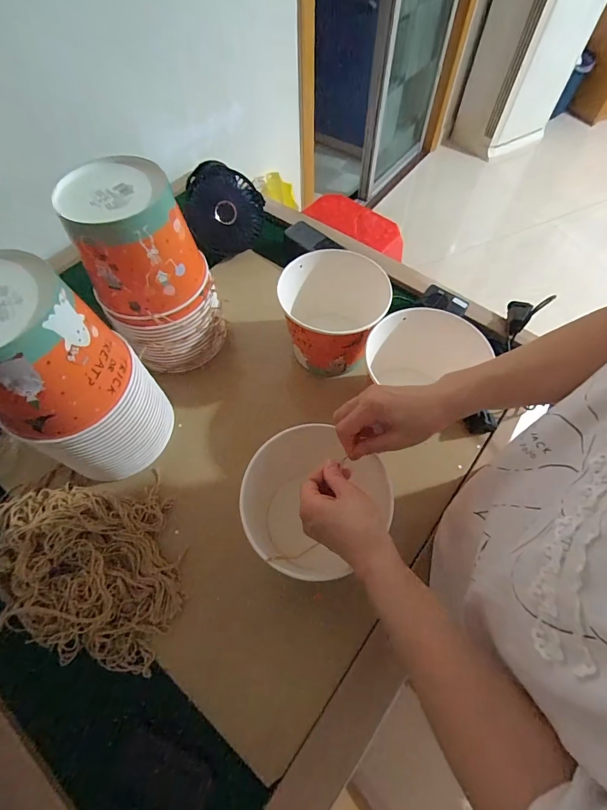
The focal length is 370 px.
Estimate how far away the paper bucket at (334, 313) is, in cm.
59.9
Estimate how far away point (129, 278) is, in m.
0.463
